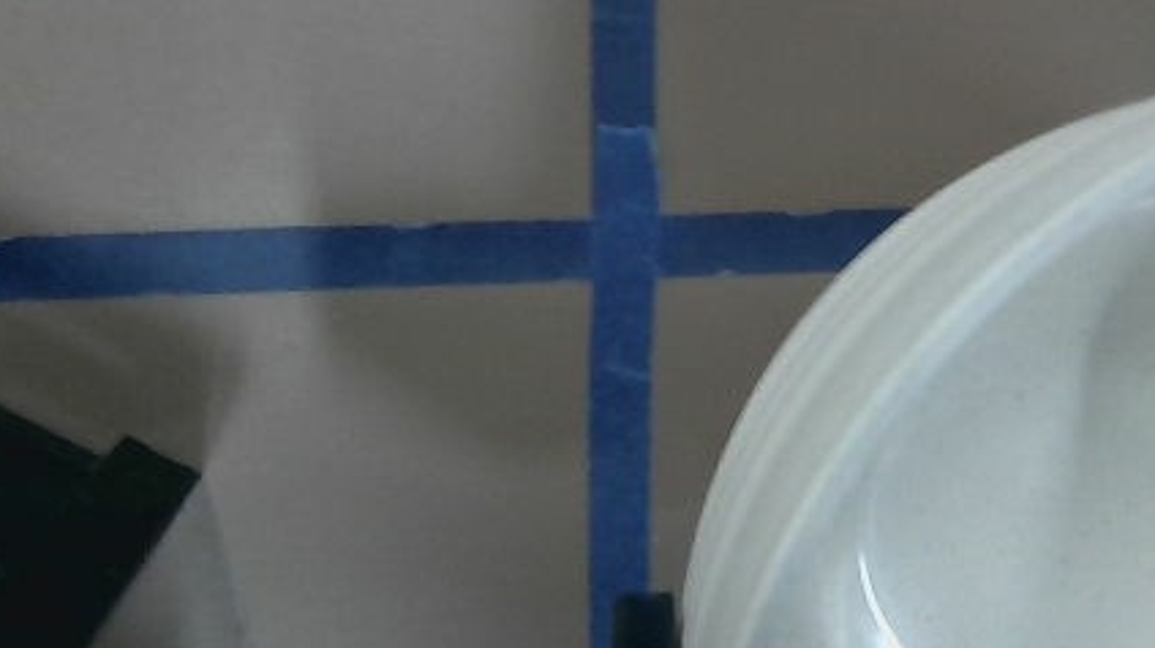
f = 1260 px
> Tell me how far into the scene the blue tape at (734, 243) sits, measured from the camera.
About 0.195 m.
